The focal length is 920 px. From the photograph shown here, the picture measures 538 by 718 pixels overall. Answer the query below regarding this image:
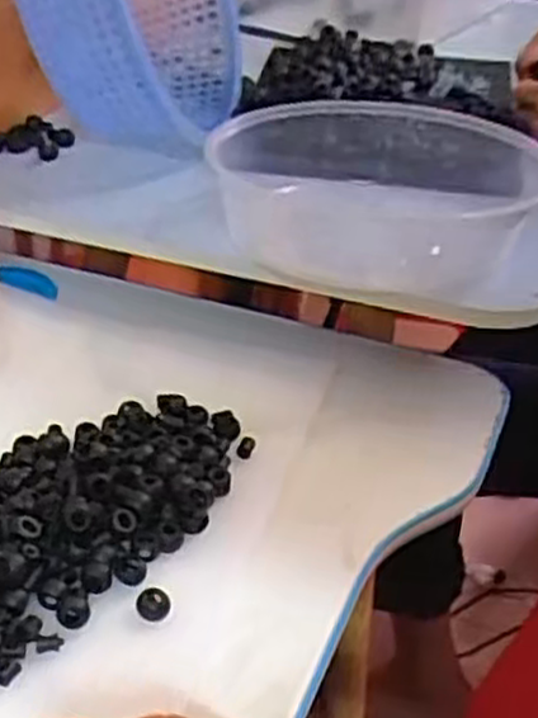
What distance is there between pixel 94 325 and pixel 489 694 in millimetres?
700

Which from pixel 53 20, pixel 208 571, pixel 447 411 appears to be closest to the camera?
pixel 208 571

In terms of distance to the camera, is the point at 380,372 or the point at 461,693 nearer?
the point at 380,372

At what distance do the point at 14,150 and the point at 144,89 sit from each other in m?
0.15

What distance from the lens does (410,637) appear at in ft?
3.51

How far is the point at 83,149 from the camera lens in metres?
0.88

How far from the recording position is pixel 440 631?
106.9cm

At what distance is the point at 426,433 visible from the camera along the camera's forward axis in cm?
66.0

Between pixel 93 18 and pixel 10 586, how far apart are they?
0.48 metres

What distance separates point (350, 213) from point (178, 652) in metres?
0.46

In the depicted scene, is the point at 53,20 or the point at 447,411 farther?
the point at 53,20

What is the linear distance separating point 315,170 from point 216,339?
0.20m

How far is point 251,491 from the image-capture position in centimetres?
56.6

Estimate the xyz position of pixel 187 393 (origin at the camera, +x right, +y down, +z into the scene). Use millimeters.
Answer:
(-56, 25, 626)

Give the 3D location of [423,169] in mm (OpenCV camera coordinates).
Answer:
(121, -147, 829)

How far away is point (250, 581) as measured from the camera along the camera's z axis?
50.7 centimetres

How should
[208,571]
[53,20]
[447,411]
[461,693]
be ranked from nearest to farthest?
[208,571] → [447,411] → [53,20] → [461,693]

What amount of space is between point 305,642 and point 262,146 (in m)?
0.47

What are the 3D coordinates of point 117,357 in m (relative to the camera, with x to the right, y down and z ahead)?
(-0.112, 0.000, 0.680)

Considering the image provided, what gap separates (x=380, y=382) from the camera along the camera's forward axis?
2.273 ft

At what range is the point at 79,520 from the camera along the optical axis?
0.49 metres

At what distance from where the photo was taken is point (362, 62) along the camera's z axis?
3.402 ft

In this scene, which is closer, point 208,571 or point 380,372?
point 208,571
